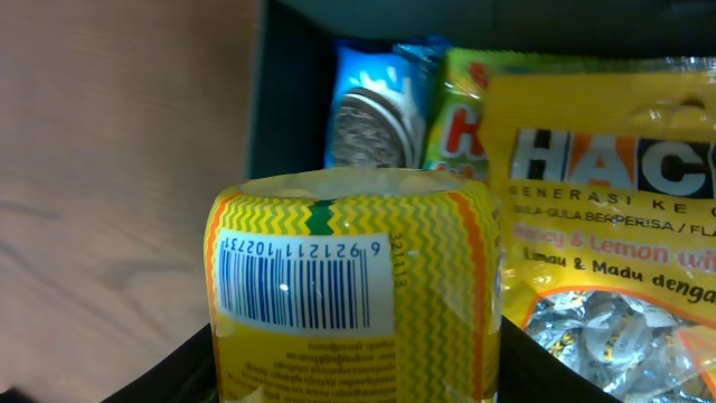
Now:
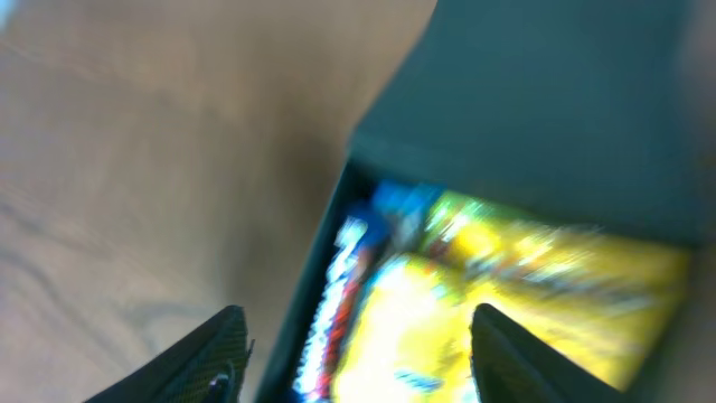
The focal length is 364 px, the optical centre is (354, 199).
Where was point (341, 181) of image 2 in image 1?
[266, 50]
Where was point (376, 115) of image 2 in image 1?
out of view
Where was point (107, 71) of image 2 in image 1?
out of view
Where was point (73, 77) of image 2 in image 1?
out of view
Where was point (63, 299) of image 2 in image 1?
[36, 269]
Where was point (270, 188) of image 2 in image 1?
[204, 84]
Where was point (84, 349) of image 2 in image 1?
[78, 318]
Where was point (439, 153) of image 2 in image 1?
out of view
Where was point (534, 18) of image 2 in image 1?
out of view
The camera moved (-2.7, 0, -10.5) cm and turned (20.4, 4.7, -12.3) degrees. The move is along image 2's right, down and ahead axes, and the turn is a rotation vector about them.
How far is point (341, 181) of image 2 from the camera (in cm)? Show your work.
Match in image 1: (266, 50)
Lens distortion: small
With the camera's turn undone = (266, 50) rotated by (-20.4, -4.7, 12.3) degrees = (261, 168)
Disparity in x = 261 - 341 = -80 px
Pixels from centre = 261 - 354 = -93 px
Depth = (focal length * move right - pixels from centre * move ahead) / disparity = (364 * (-2.7) - (-93) * (-10.5)) / (-80) = (-982.8 - 976.5) / (-80) = -1959.3 / (-80) = 24.5 cm
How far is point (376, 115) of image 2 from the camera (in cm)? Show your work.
Match in image 1: out of view, so can't triangulate
Depth: about 26.4 cm
